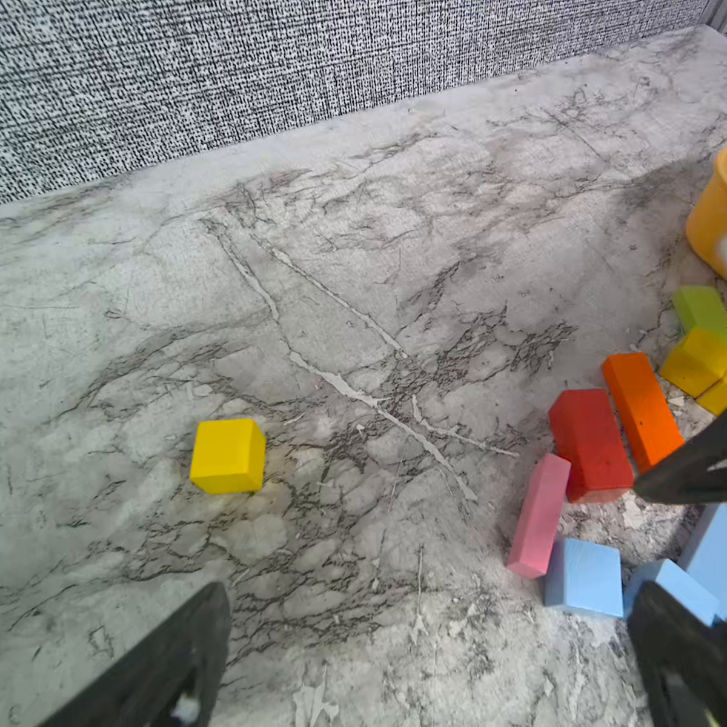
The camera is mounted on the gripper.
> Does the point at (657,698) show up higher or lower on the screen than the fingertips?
The point at (657,698) is lower in the picture.
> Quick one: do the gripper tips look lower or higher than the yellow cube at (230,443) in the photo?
In the photo, the gripper tips appear lower than the yellow cube at (230,443).
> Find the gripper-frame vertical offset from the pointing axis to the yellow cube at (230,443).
Shift 0.042 m down.
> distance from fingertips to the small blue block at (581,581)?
0.136 m from the fingertips.
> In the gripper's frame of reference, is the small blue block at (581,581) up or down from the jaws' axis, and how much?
It's 0.087 m down in the gripper's frame.
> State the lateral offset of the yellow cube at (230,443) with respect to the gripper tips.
0.102 m to the left, more or less.
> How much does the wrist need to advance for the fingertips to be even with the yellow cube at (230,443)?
Still 0.114 m.
